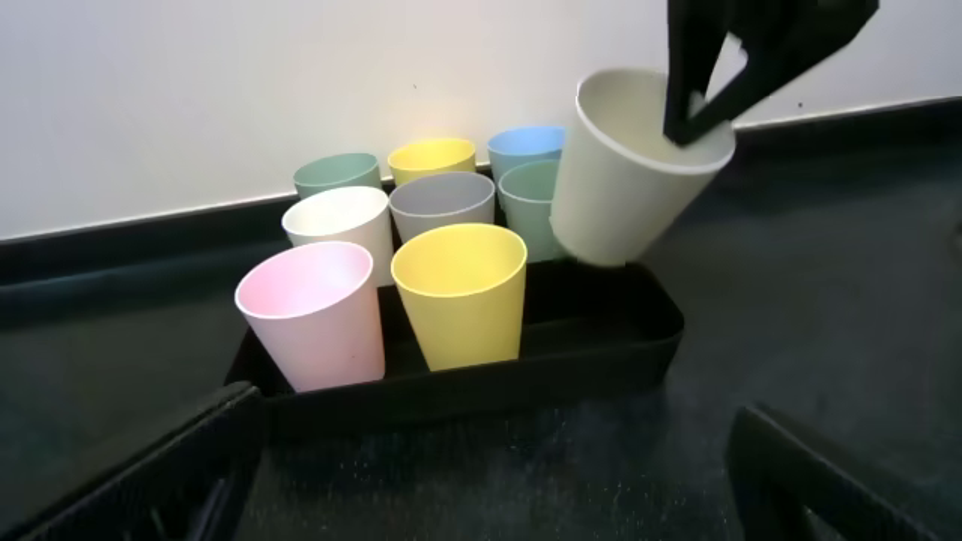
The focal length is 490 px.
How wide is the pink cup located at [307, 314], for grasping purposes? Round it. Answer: 0.07 meters
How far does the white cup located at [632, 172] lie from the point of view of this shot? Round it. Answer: 0.21 meters
